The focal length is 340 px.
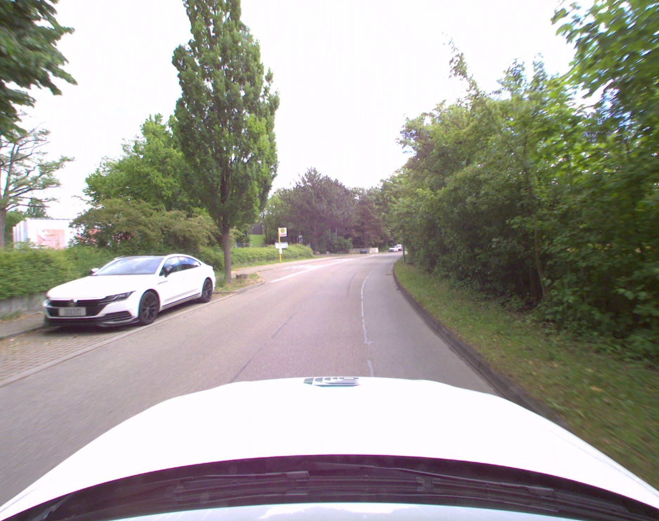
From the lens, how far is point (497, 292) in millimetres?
8751

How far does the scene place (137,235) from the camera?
41.2ft

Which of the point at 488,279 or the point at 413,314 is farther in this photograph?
the point at 488,279

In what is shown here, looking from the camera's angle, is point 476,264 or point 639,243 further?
point 476,264

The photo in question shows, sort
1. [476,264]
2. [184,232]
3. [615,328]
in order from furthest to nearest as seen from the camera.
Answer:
[184,232], [476,264], [615,328]

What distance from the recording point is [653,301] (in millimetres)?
4645

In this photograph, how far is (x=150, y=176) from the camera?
1991cm

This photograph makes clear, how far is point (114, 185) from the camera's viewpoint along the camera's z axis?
22.7 meters

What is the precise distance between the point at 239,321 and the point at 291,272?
1418 cm

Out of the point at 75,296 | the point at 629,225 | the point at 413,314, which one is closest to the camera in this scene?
the point at 629,225

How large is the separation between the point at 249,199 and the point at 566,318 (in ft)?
41.0

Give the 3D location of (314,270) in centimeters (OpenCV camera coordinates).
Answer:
(-100, 67, 2236)

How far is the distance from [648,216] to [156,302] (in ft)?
26.2

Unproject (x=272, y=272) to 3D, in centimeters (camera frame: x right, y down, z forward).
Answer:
(-368, 74, 2145)

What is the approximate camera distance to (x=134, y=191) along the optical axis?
23.1 metres

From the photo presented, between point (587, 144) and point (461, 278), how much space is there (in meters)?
6.22

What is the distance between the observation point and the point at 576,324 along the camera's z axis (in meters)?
5.45

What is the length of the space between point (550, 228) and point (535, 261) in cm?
218

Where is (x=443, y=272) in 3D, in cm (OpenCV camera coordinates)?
(414, 44, 1245)

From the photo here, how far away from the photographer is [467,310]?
6.79 meters

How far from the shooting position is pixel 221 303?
9.69 m

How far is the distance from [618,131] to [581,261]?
1.79 m

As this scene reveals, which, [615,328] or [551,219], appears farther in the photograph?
[551,219]
